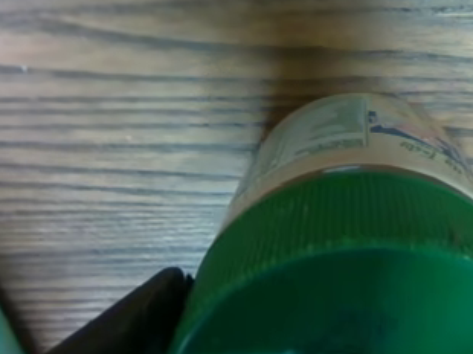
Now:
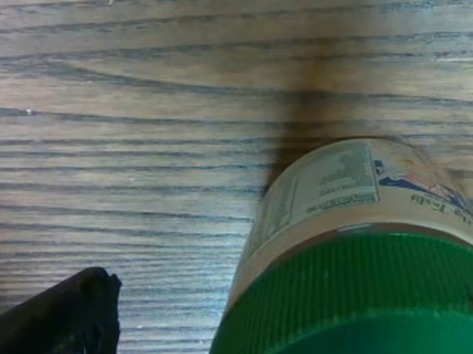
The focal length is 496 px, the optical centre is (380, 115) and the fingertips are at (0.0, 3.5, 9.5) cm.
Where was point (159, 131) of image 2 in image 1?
[154, 89]
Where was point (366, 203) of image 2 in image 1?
[354, 148]
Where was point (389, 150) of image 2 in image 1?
[385, 103]
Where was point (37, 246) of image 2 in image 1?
[37, 204]
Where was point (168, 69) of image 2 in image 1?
[162, 25]
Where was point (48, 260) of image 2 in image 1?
[48, 218]
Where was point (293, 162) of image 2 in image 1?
[287, 115]
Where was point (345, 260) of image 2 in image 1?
[326, 196]
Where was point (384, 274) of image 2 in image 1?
[364, 208]
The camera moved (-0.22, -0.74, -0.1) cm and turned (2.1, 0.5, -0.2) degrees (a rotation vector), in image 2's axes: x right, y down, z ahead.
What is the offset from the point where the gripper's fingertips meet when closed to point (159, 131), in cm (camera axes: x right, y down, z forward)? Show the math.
Match in image 1: (154, 89)
Lens distortion: small
Without the rotation = (154, 89) rotated by (-2.1, -0.5, 0.2) degrees = (149, 106)
Parallax in y = 106 − 131 = -25 px
Pixels from centre = 106 − 115 = -9 px
Depth = (focal length × move down − pixels from centre × move ahead) ÷ parallax = (496 × (-0.74) − (-9) × (-0.1)) ÷ (-25) = (-367.04 − 0.9) ÷ (-25) = -367.94 ÷ (-25) = 14.7 cm
Right of the camera = (x − centre x) × depth ÷ focal length = (159 − 380) × 14.7 ÷ 496 = -6.5 cm
Down from the camera = (y − centre y) × depth ÷ focal length = (131 − 115) × 14.7 ÷ 496 = 0.5 cm
Offset = (right, down, depth) − fingertips = (-6.5, 0.5, 14.7) − (0.0, 3.5, 9.5) = (-6.5, -3.0, 5.2) cm
If I closed now, would that point be between the fingertips? no
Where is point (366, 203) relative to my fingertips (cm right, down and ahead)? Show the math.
Match in image 1: (354, 148)
Lens distortion: small
Without the rotation = (354, 148) rotated by (-2.1, -0.5, 0.2) degrees = (349, 166)
Parallax in y = 166 − 203 = -37 px
Pixels from centre = 166 − 115 = 51 px
Depth = (focal length × move down − pixels from centre × move ahead) ÷ parallax = (496 × (-0.74) − 51 × (-0.1)) ÷ (-37) = (-367.04 − (-5.1)) ÷ (-37) = -361.94 ÷ (-37) = 9.8 cm
Right of the camera = (x − centre x) × depth ÷ focal length = (366 − 380) × 9.8 ÷ 496 = -0.3 cm
Down from the camera = (y − centre y) × depth ÷ focal length = (203 − 115) × 9.8 ÷ 496 = 1.7 cm
Offset = (right, down, depth) − fingertips = (-0.3, 1.7, 9.8) − (0.0, 3.5, 9.5) = (-0.3, -1.8, 0.3) cm
If I closed now, would that point be between the fingertips? maybe
